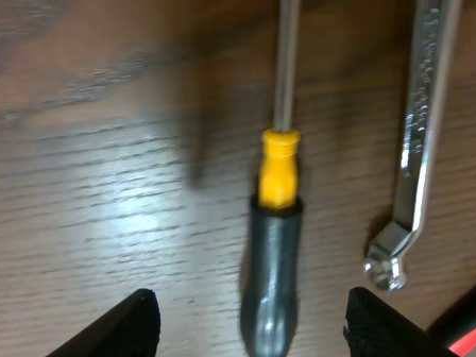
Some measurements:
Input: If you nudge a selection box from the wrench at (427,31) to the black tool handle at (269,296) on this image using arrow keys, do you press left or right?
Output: left
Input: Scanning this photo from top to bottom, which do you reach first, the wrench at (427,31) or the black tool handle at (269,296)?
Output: the wrench
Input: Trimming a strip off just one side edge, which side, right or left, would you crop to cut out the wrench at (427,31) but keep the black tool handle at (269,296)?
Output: right
